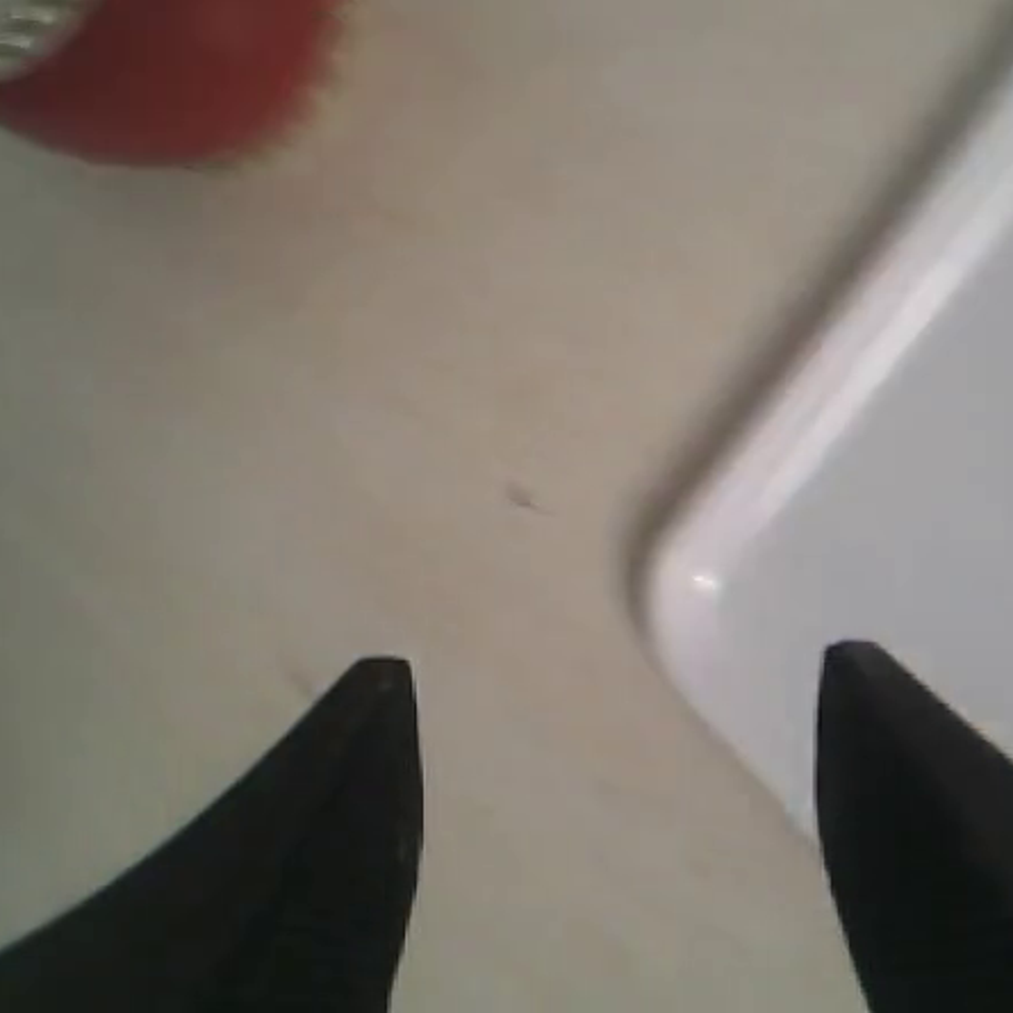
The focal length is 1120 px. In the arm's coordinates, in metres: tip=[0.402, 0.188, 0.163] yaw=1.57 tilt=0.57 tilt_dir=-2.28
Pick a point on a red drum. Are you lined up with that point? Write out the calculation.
Red drum: pixel (114, 39)
Going straight down, the gripper lands at: (913, 561)
Error right in the picture ~ -0.193 m
Error up in the picture ~ 0.133 m
Picture right, in the arm's axes = (cos(yaw), sin(yaw)) = (cos(1.57), sin(1.57)) = (0.001, 1.000)
Picture up, in the arm's axes = (-sin(yaw), cos(yaw)) = (-1.000, 0.001)
Move = error right * picture right + error up * picture up = -0.193 * (0.001, 1.000) + 0.133 * (-1.000, 0.001) = (-0.133, -0.193) m
Target = tip + move = (0.402, 0.188) + (-0.133, -0.193) = (0.269, -0.005) m
Distance to move = sqrt((-0.133)**2 + (-0.193)**2) = 0.234 m
Lined up (within 0.02 m)? 0.234 >= 0.02, so no
